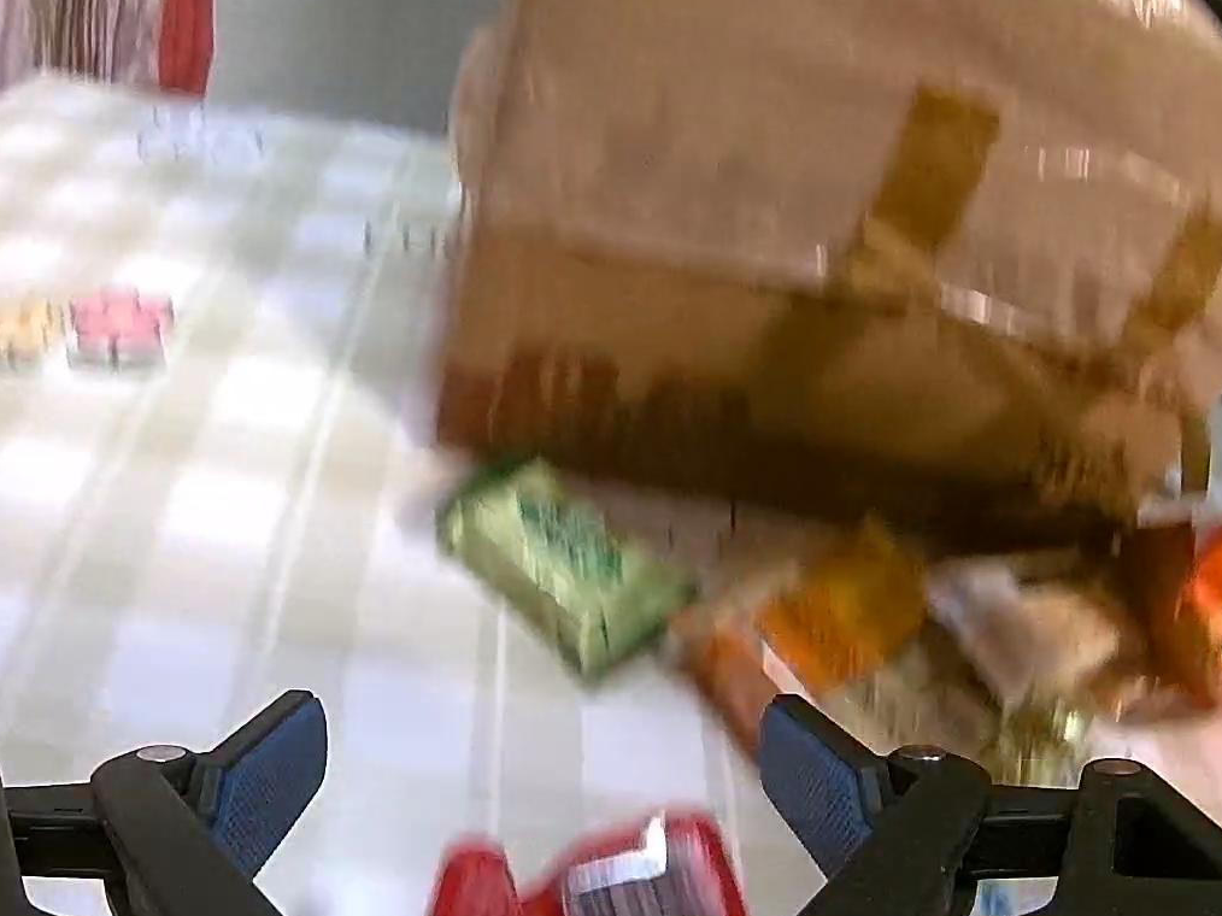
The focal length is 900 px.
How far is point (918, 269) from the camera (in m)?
0.239
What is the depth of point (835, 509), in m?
0.312
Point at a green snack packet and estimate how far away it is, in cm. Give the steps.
Location: (592, 592)
Edge pixels: (473, 478), (651, 641)
Span in the image = √((651 - 473)² + (641 - 478)²) = 241 px
Actual span ≈ 7.3 cm
Depth = focal length × actual span / span in the image = 900 × 7.3 / 241 = 27.3 cm
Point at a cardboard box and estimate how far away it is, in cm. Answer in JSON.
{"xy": [867, 178], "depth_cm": 22.1}
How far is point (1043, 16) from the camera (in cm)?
18.0
